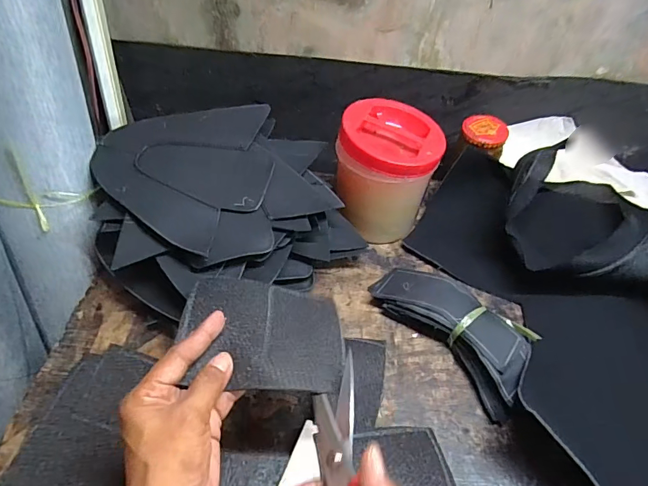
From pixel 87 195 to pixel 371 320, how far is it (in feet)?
1.14

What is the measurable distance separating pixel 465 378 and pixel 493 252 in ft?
0.61

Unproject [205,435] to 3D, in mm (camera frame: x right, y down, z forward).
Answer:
(-75, 122, 267)

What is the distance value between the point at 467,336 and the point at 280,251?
0.21 metres

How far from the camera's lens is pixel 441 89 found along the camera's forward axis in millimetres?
584

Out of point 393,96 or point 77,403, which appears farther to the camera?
point 393,96

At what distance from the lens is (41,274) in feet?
1.65

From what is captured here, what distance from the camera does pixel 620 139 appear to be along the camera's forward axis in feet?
2.01

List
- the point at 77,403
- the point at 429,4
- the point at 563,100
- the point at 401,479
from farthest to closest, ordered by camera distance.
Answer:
1. the point at 563,100
2. the point at 429,4
3. the point at 77,403
4. the point at 401,479

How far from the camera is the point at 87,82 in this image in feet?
1.65

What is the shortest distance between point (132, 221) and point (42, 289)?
0.629 ft

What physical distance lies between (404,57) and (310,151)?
199 millimetres

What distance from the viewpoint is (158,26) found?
1.874 feet

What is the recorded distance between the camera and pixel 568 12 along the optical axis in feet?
1.67

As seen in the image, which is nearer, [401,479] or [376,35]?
[401,479]

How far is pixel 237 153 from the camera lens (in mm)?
495

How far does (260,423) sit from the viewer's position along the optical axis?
39.4cm

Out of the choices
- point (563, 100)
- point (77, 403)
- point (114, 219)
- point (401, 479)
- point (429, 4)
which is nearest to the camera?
point (401, 479)

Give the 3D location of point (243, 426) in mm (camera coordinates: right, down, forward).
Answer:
(-75, 170, 391)

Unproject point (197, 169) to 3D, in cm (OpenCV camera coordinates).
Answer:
(-14.4, -8.4, 47.8)

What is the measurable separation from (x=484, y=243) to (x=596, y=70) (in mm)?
272

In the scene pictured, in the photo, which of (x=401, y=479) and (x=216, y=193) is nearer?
(x=401, y=479)

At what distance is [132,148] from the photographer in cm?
47.8
